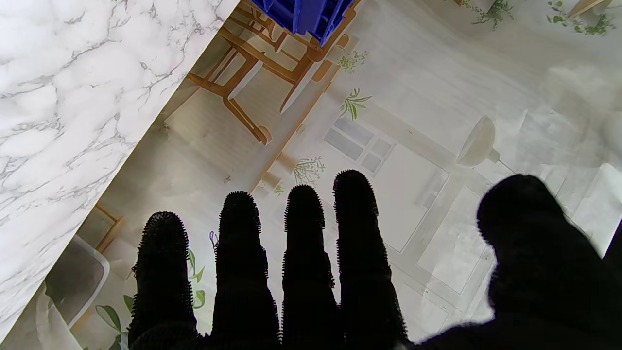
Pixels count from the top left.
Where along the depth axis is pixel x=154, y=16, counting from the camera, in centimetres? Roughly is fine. 26
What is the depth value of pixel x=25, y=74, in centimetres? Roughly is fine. 18
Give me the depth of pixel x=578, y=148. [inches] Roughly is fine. 26
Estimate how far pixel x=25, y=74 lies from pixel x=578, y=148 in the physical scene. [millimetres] 1019
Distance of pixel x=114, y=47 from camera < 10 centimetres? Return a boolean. false
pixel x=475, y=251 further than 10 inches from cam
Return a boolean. true
